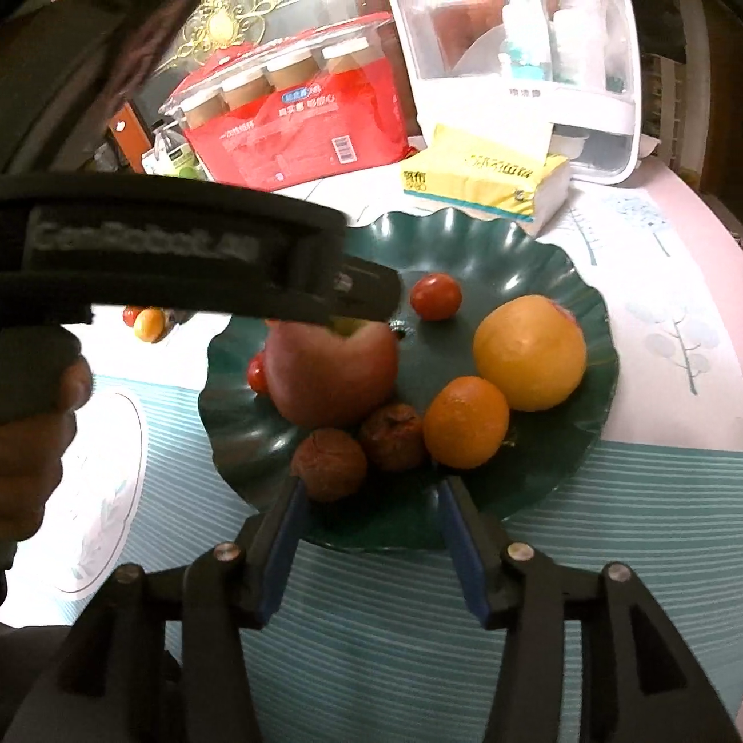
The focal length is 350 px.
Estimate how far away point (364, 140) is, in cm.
35.2
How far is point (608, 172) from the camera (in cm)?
25.7
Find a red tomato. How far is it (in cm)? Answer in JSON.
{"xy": [435, 298], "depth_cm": 18.6}
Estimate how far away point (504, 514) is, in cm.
11.7
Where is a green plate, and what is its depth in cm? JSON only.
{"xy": [499, 264], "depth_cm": 21.2}
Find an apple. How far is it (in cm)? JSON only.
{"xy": [327, 380], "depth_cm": 14.1}
